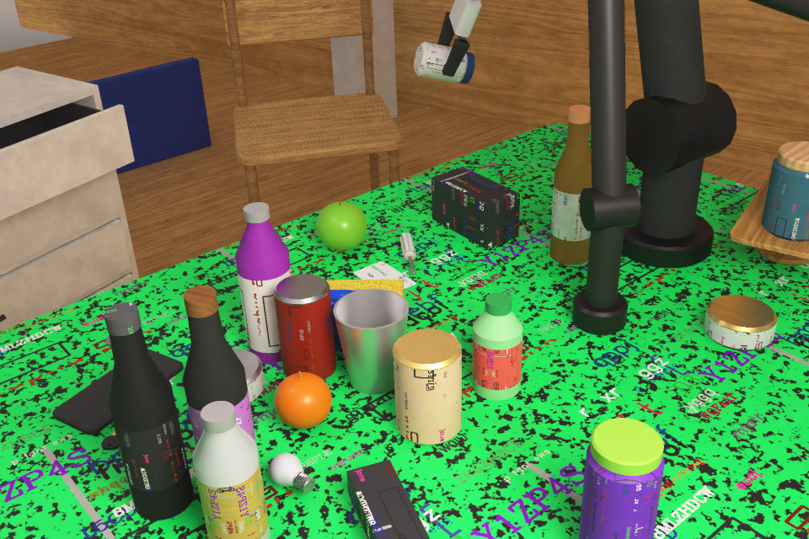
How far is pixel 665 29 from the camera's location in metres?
1.16

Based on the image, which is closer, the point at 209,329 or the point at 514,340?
the point at 209,329

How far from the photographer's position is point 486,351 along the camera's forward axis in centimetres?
99.6

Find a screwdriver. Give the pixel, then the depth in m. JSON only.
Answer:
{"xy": [408, 250], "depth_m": 1.311}

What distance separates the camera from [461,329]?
1.16 m

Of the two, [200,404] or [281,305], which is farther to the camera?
[281,305]

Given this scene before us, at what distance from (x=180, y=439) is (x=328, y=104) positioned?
182.1 centimetres

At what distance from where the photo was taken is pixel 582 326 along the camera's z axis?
1.14 meters

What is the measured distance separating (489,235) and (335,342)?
336 millimetres

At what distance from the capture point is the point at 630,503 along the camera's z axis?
738 millimetres

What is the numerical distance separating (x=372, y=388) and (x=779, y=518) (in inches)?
17.91

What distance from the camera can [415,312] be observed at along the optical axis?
1.20 m

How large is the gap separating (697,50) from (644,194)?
0.708 ft

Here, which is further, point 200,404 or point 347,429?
point 347,429

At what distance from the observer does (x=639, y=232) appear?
4.271ft

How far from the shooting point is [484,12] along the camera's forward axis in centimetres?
350.8

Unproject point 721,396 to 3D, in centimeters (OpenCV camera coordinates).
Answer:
(36.9, 14.8, 102.0)

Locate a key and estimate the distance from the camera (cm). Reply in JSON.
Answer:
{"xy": [110, 442], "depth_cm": 97.9}

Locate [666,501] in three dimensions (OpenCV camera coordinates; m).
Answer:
(0.263, 0.233, 0.879)
